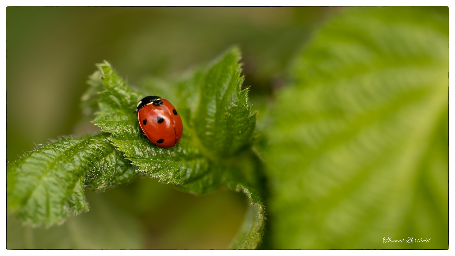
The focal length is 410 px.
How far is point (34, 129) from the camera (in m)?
0.088
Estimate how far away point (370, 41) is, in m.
0.066
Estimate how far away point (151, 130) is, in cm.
5.4
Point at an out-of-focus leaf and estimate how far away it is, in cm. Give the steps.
Position in the image: (364, 134)
Endpoints: (335, 248), (395, 7)
Size in pixels = sqrt((395 - 335)^2 + (248 - 7)^2) = 248 px
Real size ≈ 3.8 cm
Depth = focal length * real size / size in pixels = 410 * 3.8 / 248 = 6.3 cm
